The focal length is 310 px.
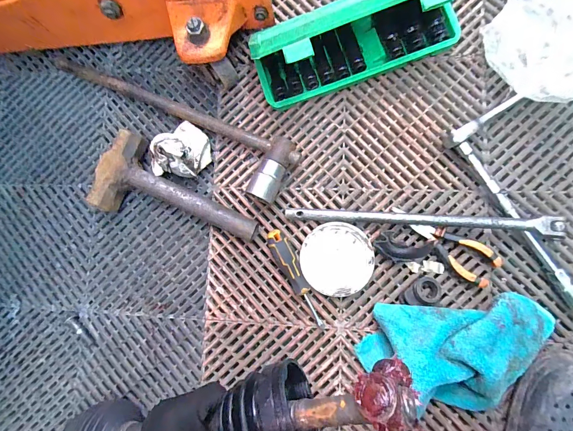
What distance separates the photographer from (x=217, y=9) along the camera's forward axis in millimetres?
412

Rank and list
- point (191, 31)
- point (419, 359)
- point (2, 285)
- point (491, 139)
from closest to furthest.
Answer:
point (419, 359), point (191, 31), point (491, 139), point (2, 285)

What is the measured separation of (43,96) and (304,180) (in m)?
0.491

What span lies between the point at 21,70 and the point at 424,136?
0.704 metres

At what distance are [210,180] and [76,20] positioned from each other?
316 millimetres

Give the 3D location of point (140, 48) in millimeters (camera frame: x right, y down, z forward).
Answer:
(-252, -287, 525)

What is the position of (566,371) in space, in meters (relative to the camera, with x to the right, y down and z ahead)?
(0.321, 0.179, 0.349)

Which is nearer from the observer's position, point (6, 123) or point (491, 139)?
point (491, 139)

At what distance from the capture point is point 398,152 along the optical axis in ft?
1.485

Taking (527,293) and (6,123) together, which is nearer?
(527,293)

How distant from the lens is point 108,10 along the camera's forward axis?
424 millimetres

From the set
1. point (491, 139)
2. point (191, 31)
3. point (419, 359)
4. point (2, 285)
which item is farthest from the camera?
point (2, 285)

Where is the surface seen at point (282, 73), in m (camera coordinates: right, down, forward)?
(-0.007, -0.212, 0.457)

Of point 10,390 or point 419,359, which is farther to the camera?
point 10,390

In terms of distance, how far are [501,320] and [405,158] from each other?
0.240 meters

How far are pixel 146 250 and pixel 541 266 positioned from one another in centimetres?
56.6

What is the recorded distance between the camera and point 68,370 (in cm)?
47.4

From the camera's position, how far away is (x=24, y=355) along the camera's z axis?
485 millimetres

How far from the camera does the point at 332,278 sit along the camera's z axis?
1.426 ft

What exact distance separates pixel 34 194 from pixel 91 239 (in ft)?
0.447

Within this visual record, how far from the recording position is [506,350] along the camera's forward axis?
0.364 metres

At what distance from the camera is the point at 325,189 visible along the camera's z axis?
1.510 ft

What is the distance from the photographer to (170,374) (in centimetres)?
45.7
